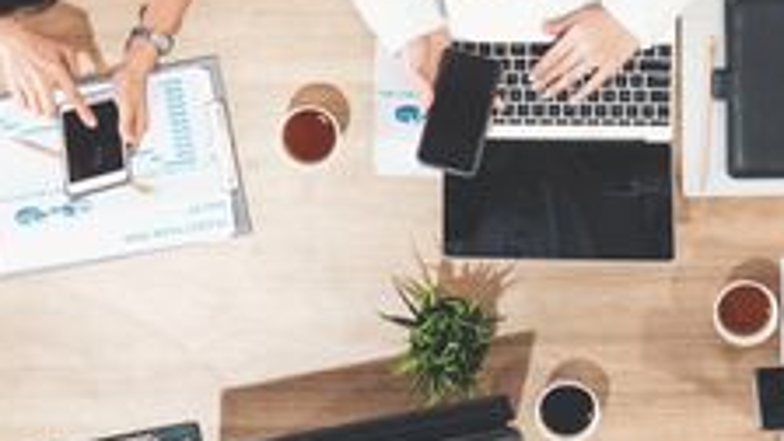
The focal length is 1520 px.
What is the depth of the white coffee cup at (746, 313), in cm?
187.8
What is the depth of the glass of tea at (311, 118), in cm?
187.8
